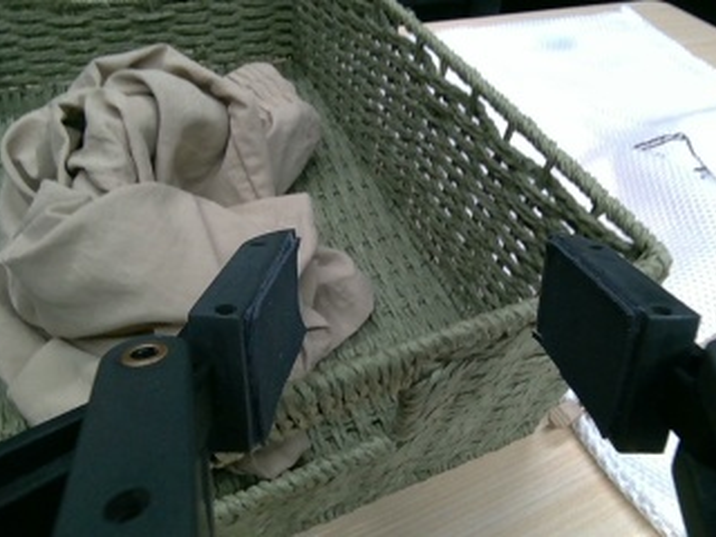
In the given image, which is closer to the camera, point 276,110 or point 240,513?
point 240,513

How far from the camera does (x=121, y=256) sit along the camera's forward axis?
0.187m

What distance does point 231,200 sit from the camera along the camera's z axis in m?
0.259

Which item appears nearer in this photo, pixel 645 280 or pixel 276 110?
pixel 645 280

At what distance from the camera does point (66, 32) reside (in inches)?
14.48

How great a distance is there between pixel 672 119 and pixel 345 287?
1.102ft

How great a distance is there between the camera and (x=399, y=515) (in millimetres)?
200

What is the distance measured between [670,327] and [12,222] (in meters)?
0.290

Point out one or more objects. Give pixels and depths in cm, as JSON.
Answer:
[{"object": "crumpled beige garment", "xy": [139, 211], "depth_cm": 19.5}, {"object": "green woven basket", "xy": [441, 202], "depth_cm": 25.8}]

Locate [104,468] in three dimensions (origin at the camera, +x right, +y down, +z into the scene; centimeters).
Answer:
(-2.8, 2.2, 5.4)

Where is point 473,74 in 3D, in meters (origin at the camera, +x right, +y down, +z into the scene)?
(0.051, -0.085, 0.208)

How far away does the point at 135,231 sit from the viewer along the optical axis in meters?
0.191

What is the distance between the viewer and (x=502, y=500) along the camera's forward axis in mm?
205

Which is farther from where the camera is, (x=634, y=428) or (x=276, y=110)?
(x=276, y=110)

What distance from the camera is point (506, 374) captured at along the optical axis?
0.154 m

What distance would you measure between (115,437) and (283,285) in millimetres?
42

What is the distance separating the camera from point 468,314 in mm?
258

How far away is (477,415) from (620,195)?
0.746 ft
